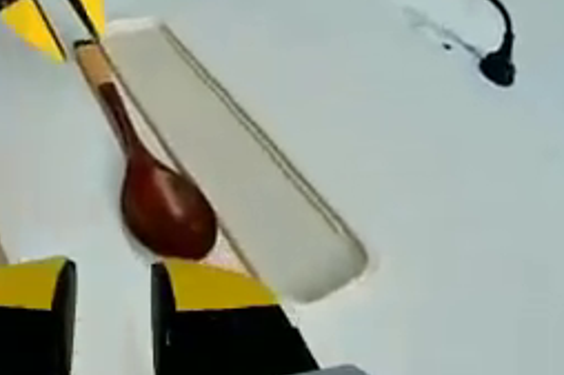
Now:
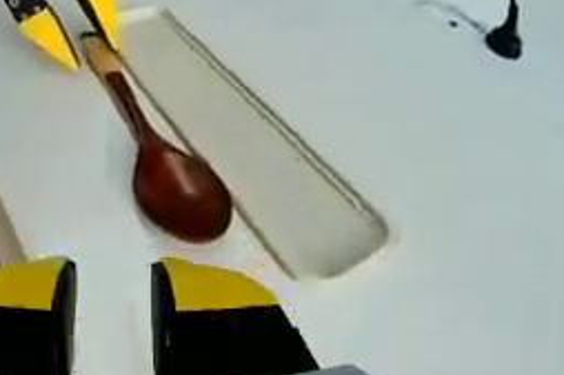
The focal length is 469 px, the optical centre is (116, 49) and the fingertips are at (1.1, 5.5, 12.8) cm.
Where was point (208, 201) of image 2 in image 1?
[194, 222]
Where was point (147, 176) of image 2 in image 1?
[135, 193]
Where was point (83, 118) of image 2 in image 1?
[74, 130]
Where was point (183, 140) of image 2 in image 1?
[172, 158]
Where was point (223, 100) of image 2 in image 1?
[214, 118]
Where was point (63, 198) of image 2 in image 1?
[52, 210]
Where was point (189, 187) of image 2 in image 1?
[176, 207]
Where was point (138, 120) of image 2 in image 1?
[128, 132]
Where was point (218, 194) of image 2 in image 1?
[204, 215]
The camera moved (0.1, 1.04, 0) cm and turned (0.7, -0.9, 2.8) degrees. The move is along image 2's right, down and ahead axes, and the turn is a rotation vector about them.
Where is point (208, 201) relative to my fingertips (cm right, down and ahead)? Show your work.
In image 1: (194, 222)
Lens distortion: too large to triangulate
Depth by eye ≈ 18.7 cm
Right of the camera ≈ 3.9 cm
Down from the camera ≈ 6.4 cm
From the fingertips = (right, down, depth) - fingertips = (3.9, 6.4, 18.7) - (1.1, 5.5, 12.8) = (2.8, 0.9, 5.9) cm
If I closed now, would that point be between the fingertips? no
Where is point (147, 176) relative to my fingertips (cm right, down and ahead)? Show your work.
In image 1: (135, 193)
Lens distortion: too large to triangulate
Depth by eye ≈ 20.4 cm
Right of the camera ≈ 1.4 cm
Down from the camera ≈ 5.7 cm
From the fingertips = (right, down, depth) - fingertips = (1.4, 5.7, 20.4) - (1.1, 5.5, 12.8) = (0.3, 0.2, 7.6) cm
If I closed now, would that point be between the fingertips? no
